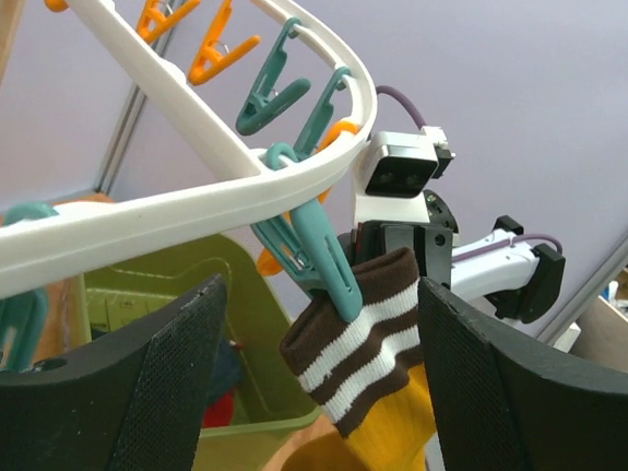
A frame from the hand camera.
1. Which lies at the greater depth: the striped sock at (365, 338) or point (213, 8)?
point (213, 8)
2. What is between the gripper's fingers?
A brown, white and yellow striped sock is between them, though it isn't clear whether they are gripping it.
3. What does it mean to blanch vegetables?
Boil briefly, then cool in ice water
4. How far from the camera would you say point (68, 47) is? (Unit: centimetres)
71
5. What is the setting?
It is an indoor robot workspace with plain, pale walls.
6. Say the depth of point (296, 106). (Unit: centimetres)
88
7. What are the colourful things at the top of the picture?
Orange and teal clothes pegs
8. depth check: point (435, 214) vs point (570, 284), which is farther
point (570, 284)
